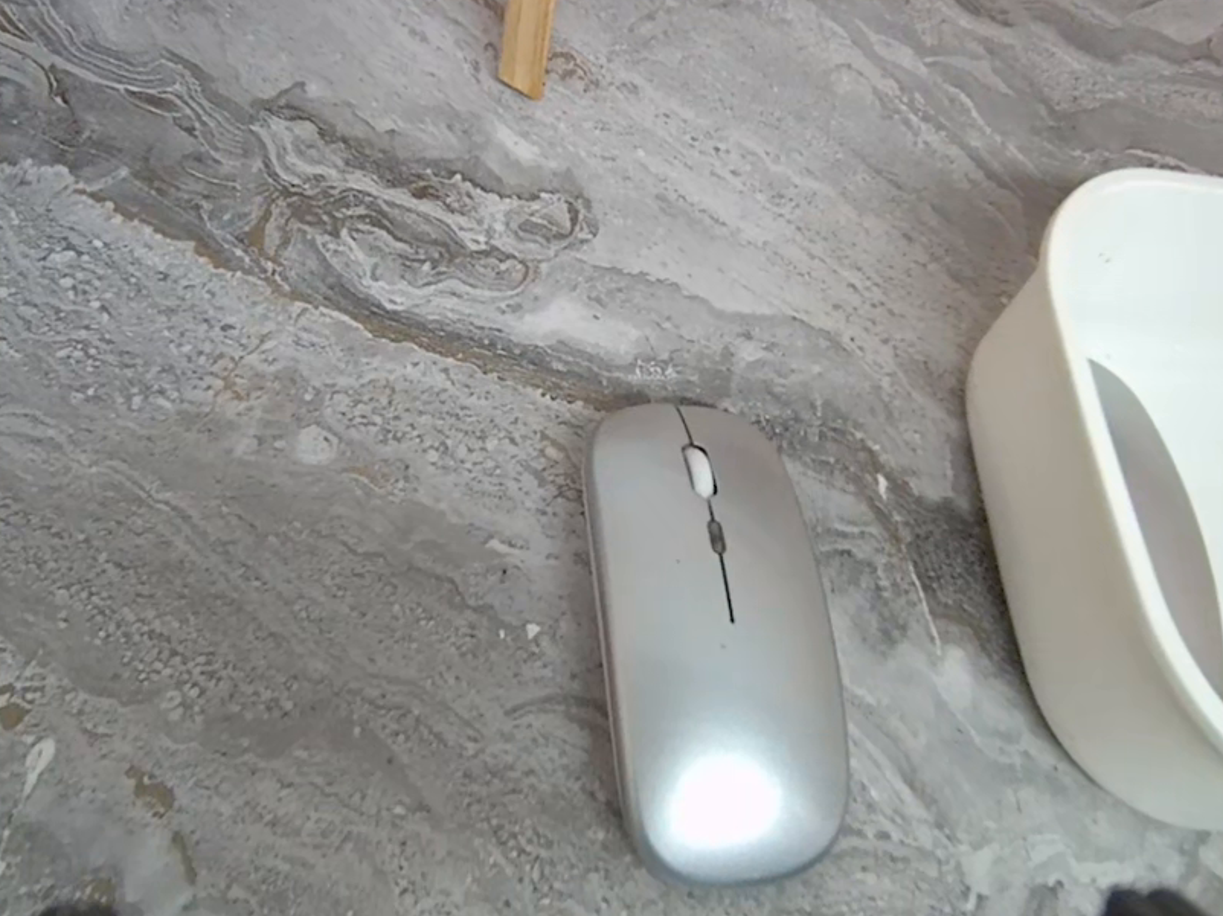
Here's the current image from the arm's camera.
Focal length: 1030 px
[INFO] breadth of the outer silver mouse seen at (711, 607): 5.4 cm
